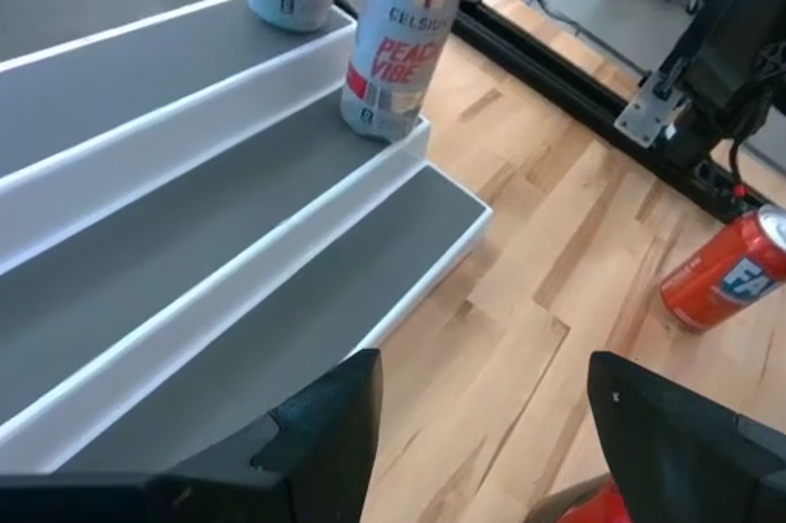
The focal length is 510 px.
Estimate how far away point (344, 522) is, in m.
0.08
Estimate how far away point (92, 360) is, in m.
0.24
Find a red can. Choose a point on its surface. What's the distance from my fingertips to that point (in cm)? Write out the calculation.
Where the fingertips would meet: pixel (487, 372), depth ≈ 11.0 cm
Red can: pixel (755, 255), depth ≈ 39.8 cm
Forward = object depth - fingertip depth = 39.8 - 11.0 = 28.8 cm
Right of the fingertips ≈ 24.1 cm
Down from the fingertips ≈ -4.2 cm
Distance = √(forward² + right² + down²) = √(28.8² + 24.1² + (-4.2)²) = 37.8 cm
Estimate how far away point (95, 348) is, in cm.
23.9
